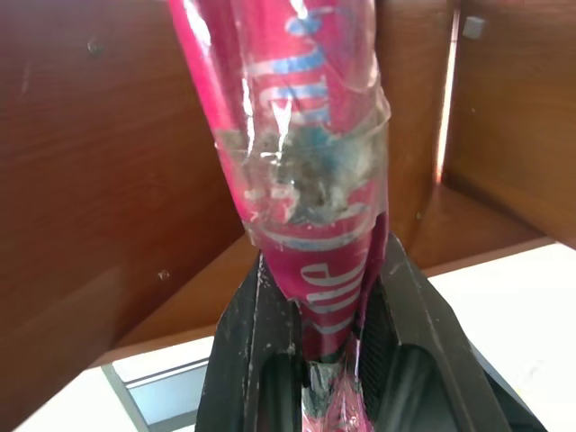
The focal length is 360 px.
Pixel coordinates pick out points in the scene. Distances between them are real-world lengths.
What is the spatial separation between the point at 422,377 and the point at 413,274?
19mm

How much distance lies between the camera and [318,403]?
0.077m

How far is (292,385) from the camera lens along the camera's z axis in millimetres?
63

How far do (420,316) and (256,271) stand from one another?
3.3 cm

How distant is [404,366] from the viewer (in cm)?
6.2

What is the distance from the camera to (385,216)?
6.5 cm

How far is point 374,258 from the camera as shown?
0.222ft

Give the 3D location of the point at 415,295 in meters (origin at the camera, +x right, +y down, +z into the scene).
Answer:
(0.024, 0.015, 0.066)

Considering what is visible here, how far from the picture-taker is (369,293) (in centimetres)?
7.1

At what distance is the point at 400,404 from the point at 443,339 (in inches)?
0.60

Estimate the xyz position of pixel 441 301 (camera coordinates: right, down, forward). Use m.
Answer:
(0.029, 0.016, 0.066)

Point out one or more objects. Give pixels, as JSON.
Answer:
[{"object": "taped pink cover", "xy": [296, 135]}]

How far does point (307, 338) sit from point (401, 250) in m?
0.027

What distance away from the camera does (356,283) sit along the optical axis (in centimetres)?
6.6

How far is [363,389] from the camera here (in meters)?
0.075
